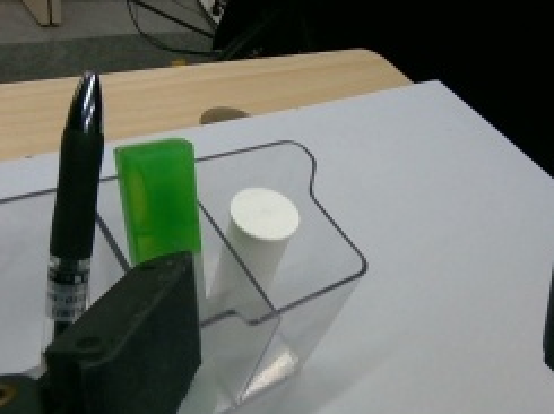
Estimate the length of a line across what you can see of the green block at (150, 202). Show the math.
Physical size ≈ 2.2 cm
Opposite edges: (124, 205), (196, 198)
Size in pixels = √((196 − 124)² + (205 − 198)²) = 72 px
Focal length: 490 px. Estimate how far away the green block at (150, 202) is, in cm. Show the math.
Distance = focal length × physical size ÷ size in pixels = 490 × 2.2 ÷ 72 = 15.0 cm
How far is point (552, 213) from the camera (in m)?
0.428
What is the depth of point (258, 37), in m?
1.379
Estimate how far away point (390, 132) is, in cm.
42.8
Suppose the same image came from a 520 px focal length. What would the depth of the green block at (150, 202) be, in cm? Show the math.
Distance = focal length × physical size ÷ size in pixels = 520 × 2.2 ÷ 72 = 15.9 cm
